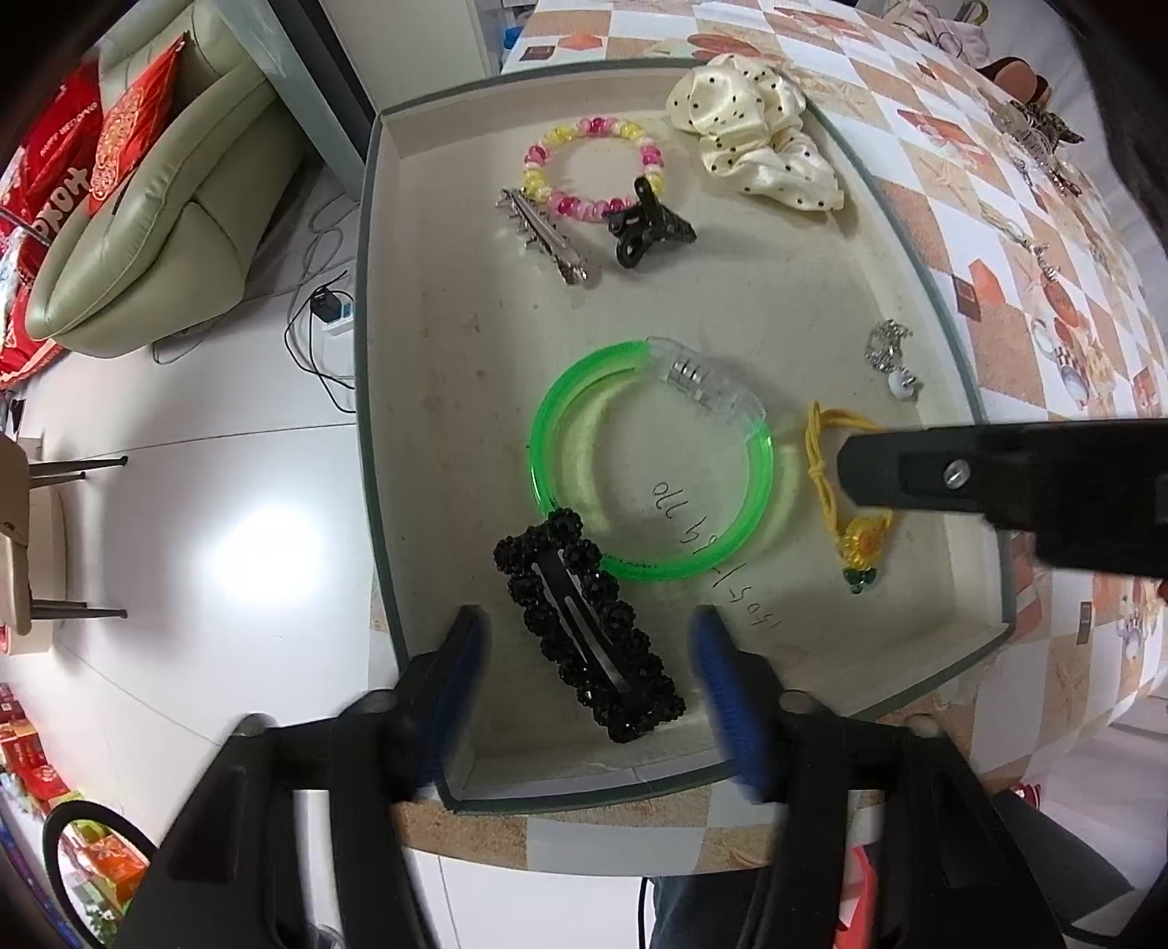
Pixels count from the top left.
the black beaded hair clip near [626, 687] distance from the cream scrunchie near [739, 156]: 20.9 centimetres
the black beaded hair clip near [626, 687] - width: 3.0 centimetres
